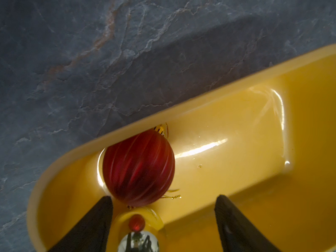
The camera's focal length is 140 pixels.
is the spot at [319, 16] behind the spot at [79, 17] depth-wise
Yes.
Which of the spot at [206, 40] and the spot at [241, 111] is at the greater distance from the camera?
The spot at [241, 111].
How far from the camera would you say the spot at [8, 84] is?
Around 11.1 centimetres.
